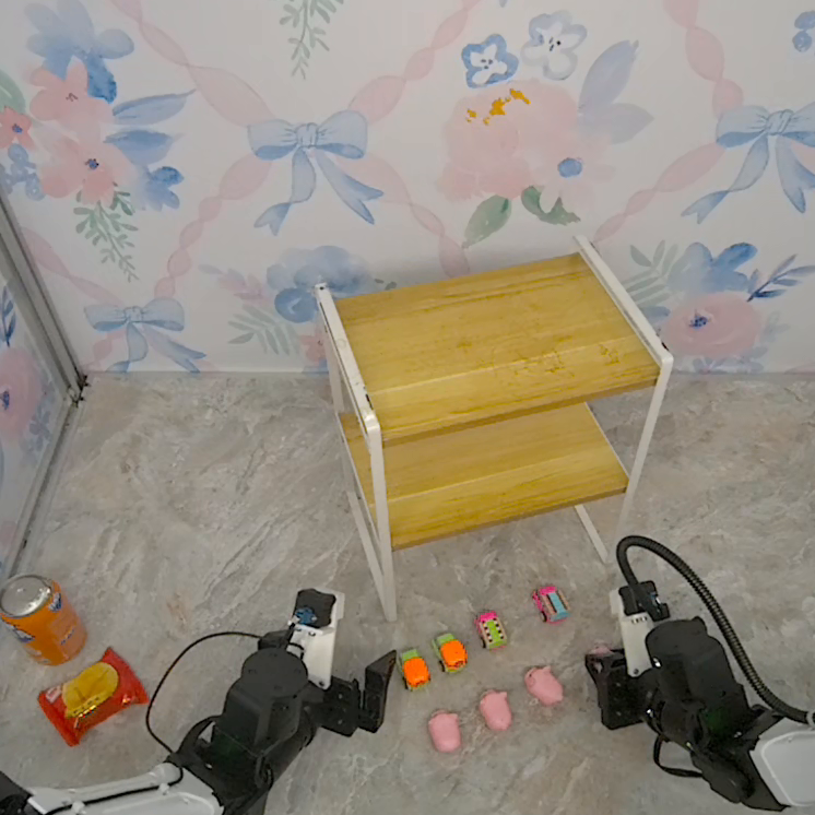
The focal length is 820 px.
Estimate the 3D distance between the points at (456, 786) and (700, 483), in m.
0.532
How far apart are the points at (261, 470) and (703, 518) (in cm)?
59.5
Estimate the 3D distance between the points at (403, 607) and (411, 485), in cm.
17.3
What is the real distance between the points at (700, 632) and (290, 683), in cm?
36.9
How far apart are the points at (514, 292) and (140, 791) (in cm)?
57.2
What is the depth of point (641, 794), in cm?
85.1
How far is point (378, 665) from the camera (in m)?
0.812
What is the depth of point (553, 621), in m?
0.960
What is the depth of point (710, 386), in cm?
122.0
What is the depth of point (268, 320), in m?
1.185
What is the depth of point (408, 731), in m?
0.892
